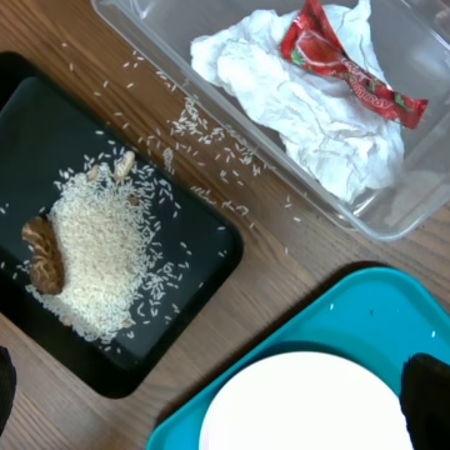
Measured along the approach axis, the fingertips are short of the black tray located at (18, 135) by 30.1 centimetres.
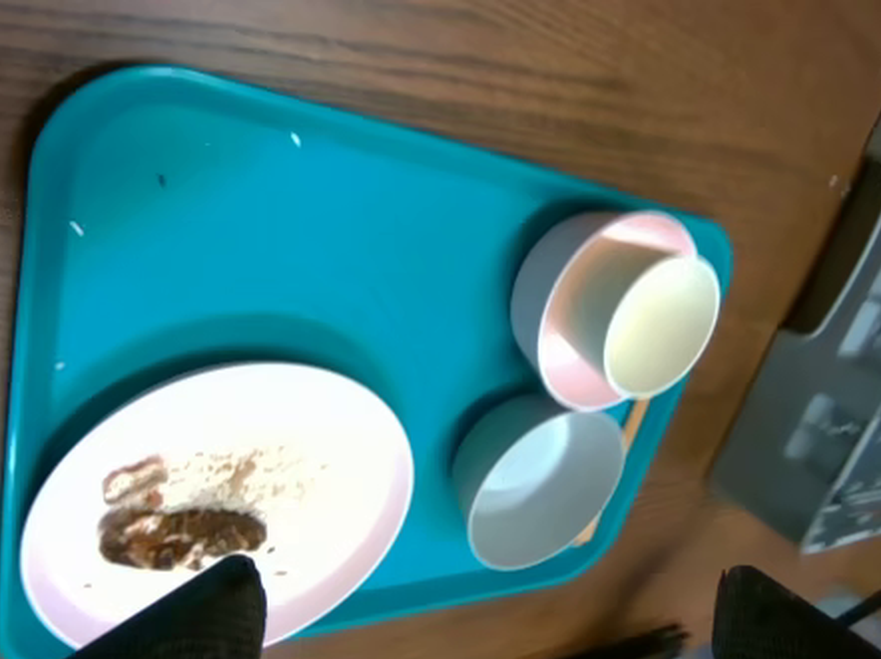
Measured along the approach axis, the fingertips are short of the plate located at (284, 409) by 20.5 centimetres.
